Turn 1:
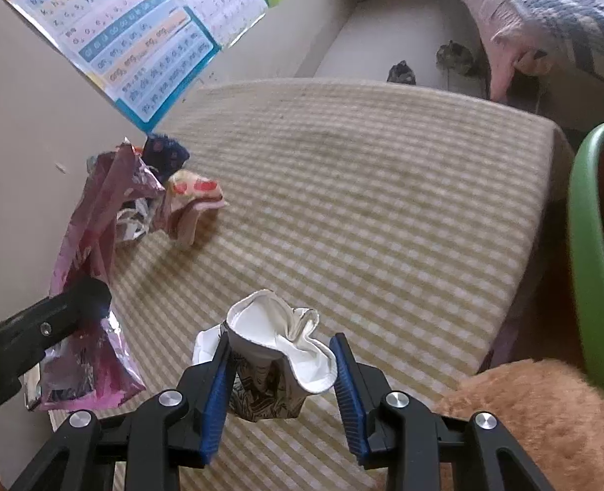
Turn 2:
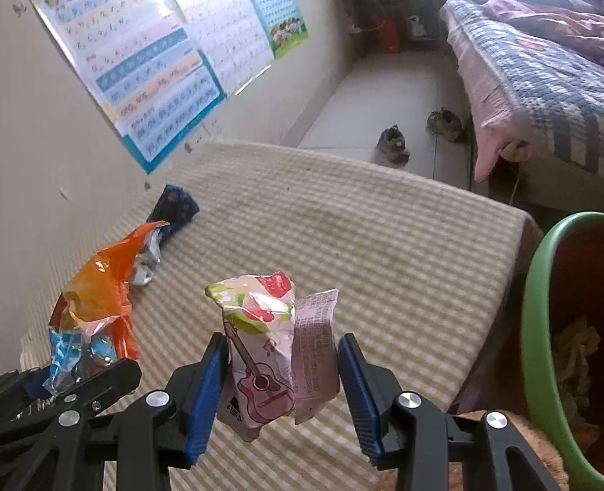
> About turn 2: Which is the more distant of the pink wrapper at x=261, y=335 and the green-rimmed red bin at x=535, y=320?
green-rimmed red bin
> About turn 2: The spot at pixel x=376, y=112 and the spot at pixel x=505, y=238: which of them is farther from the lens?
spot at pixel x=376, y=112
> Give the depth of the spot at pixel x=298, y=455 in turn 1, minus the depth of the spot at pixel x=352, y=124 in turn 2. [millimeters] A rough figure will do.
-1163
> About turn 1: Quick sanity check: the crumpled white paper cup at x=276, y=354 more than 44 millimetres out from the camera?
Yep
